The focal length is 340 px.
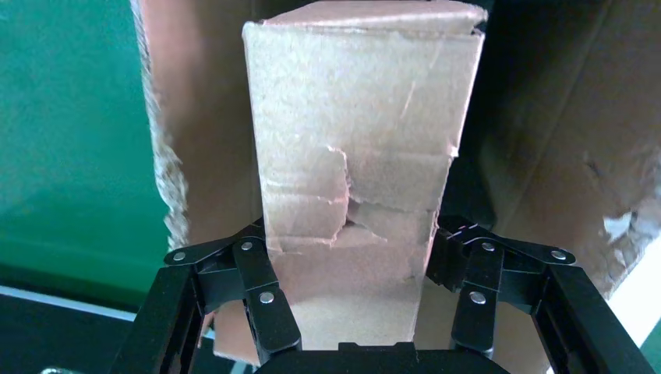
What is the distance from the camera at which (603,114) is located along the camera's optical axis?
0.765 feet

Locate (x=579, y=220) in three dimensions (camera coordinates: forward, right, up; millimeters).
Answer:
(237, 175, -21)

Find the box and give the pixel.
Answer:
(358, 116)

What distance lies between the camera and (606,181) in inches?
8.62

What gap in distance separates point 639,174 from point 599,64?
98 millimetres

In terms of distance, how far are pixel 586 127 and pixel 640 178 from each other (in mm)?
66

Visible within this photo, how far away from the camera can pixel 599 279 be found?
213 millimetres

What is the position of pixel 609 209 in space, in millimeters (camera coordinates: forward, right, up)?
(212, 176, -11)

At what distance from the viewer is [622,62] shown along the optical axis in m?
0.23

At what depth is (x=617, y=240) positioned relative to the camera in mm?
202

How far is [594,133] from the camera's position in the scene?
239 millimetres

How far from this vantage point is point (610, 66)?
23.4 centimetres

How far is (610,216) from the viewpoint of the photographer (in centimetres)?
21.0

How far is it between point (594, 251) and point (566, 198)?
0.172ft
